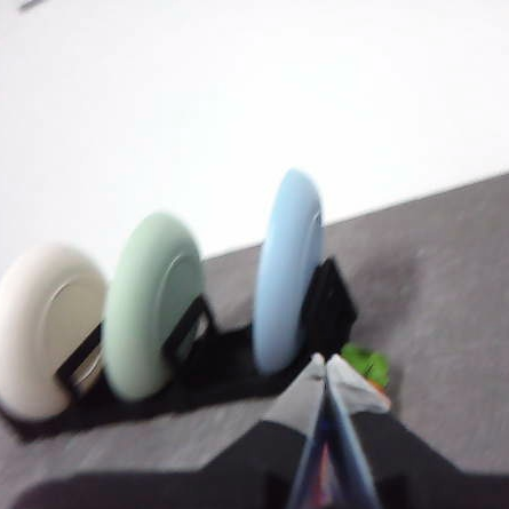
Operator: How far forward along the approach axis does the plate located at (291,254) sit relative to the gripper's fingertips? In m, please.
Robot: ~0.262 m.
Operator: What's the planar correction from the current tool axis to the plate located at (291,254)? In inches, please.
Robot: Left: 1.1 in, then down: 2.3 in.
